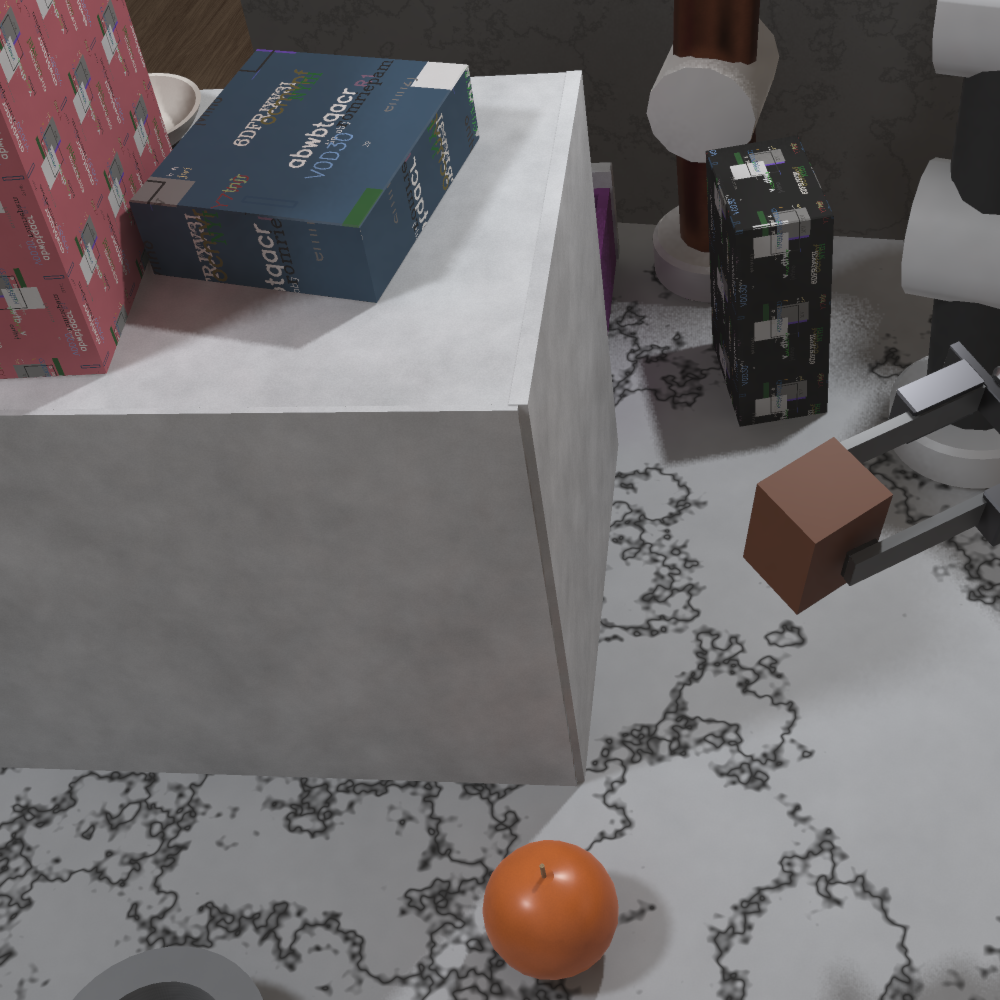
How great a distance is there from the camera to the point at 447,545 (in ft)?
2.508

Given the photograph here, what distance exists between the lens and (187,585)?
0.812 m

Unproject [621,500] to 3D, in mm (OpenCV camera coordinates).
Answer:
(83, 0, 1060)

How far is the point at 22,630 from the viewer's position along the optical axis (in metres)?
0.859

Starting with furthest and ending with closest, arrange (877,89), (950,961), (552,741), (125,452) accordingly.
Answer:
(877,89), (552,741), (950,961), (125,452)

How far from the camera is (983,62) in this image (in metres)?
0.864

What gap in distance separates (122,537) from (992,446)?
1.827ft

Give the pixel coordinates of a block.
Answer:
[813, 522]

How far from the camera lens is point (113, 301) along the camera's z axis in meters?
0.759

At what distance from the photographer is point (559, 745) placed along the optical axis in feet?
2.873

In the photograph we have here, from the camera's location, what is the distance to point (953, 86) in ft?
4.320

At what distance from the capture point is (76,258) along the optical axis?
0.717 metres

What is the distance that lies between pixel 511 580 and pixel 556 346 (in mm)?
121

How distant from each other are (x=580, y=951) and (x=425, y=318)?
12.87 inches

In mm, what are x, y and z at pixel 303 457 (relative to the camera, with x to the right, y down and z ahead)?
(-93, -20, 732)

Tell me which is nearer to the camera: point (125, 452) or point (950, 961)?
point (125, 452)

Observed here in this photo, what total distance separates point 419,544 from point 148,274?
0.202 metres

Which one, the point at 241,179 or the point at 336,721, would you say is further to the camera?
the point at 336,721
